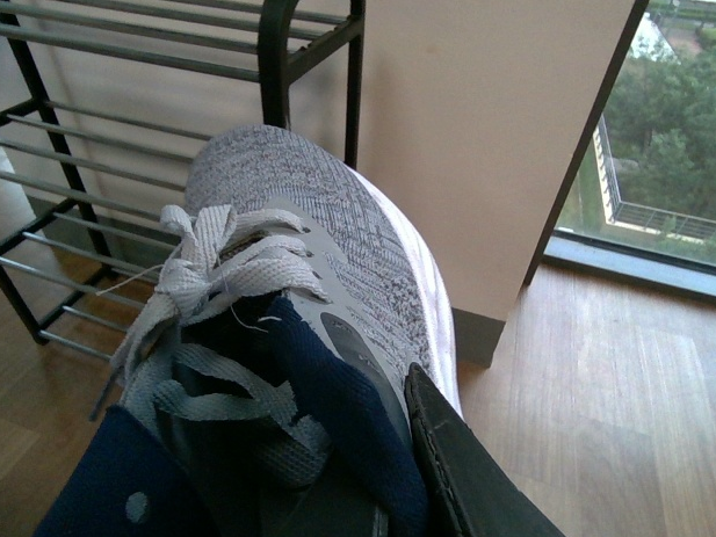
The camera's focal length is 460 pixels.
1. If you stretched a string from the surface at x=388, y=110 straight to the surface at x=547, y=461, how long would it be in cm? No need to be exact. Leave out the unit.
58
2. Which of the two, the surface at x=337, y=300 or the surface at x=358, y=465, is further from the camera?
surface at x=337, y=300
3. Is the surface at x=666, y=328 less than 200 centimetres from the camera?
yes
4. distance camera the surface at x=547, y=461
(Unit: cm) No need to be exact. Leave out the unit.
71
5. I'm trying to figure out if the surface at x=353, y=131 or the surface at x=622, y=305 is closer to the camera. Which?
surface at x=353, y=131
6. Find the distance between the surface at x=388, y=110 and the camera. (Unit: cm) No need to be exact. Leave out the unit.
54
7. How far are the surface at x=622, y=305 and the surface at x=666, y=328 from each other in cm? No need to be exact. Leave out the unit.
9
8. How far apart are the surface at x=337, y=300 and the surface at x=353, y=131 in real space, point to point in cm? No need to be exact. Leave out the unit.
45
